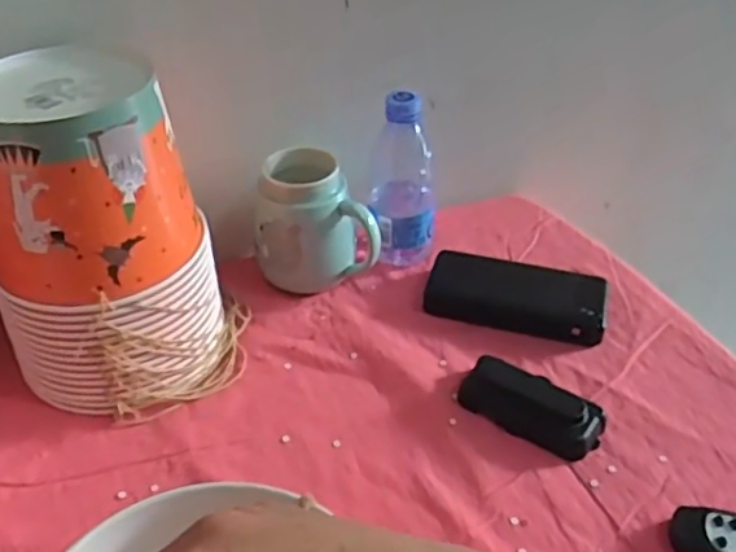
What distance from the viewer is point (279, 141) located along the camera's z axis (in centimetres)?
70.1

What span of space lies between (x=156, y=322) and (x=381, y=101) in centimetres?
27.5

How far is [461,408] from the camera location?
1.969ft

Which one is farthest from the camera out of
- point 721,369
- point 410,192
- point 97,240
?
point 410,192

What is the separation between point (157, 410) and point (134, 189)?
183mm

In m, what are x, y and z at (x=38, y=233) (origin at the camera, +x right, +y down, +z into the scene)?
(-0.217, -0.028, 0.511)

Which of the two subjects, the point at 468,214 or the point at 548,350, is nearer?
the point at 548,350

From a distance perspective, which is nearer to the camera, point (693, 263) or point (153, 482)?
point (153, 482)

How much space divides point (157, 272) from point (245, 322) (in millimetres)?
136

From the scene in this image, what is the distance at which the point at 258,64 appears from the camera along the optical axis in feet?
2.21

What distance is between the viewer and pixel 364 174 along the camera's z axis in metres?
0.71

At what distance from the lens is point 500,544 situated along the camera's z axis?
51.2 cm

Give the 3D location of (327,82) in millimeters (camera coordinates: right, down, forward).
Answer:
(-36, -170, 680)

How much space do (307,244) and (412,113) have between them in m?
0.15

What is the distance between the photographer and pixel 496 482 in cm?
55.0

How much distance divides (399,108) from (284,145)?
0.361ft

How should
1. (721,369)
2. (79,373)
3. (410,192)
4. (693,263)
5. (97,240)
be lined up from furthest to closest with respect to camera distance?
(693,263), (410,192), (721,369), (79,373), (97,240)

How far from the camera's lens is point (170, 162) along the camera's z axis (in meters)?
0.55

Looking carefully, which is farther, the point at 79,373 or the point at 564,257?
the point at 564,257

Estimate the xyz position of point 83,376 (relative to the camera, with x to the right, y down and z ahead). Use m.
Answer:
(-0.211, 0.075, 0.576)

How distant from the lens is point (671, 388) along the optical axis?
629 mm

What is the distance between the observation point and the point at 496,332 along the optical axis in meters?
0.68

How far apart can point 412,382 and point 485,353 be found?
7.0cm
